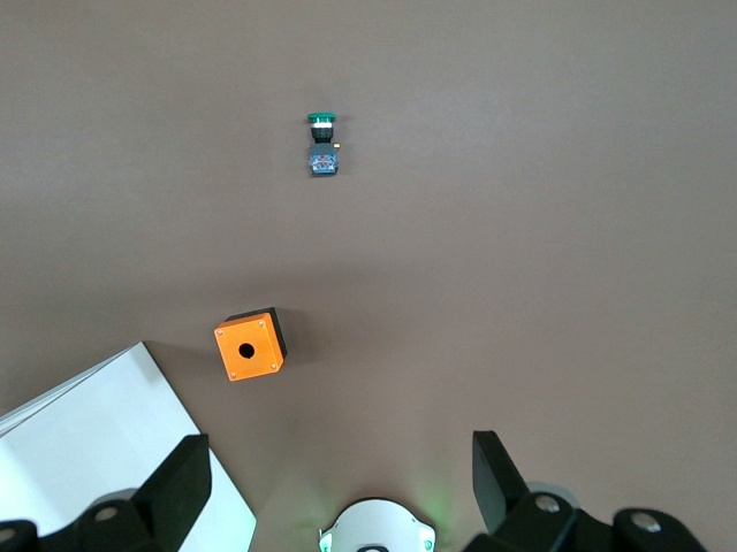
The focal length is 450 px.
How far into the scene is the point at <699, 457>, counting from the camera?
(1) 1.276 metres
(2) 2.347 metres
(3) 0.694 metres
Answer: (3)
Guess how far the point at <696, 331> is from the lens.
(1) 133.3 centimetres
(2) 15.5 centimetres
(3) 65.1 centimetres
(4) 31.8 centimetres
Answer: (3)
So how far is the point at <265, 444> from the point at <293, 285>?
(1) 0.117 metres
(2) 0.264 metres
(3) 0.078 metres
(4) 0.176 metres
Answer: (2)
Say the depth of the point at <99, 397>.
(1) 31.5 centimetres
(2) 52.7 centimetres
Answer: (2)
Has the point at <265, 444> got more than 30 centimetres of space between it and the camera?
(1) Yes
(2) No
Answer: (1)
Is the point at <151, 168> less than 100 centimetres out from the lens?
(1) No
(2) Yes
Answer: (2)
